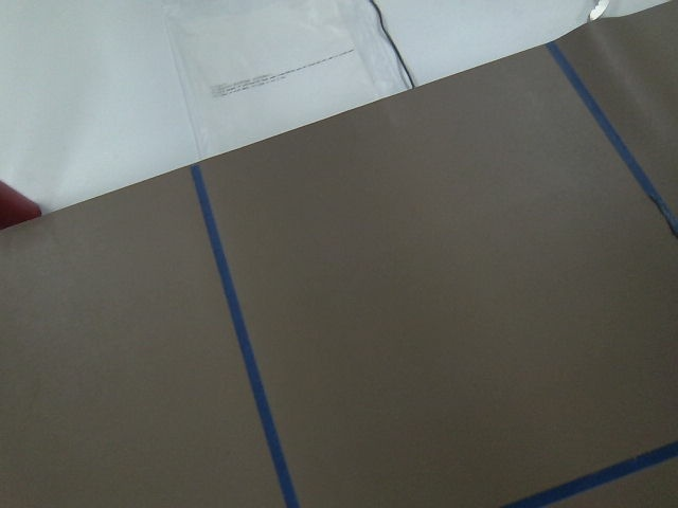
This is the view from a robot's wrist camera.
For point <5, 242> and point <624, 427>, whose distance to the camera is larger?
point <5, 242>
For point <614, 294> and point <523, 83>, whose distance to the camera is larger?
point <523, 83>
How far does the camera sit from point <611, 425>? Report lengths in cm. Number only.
39.6
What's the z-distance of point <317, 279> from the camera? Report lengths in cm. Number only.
45.8
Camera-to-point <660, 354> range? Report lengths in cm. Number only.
41.0
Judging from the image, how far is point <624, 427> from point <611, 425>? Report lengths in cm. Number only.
1.0
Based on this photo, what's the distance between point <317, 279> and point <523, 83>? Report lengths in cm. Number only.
29.6
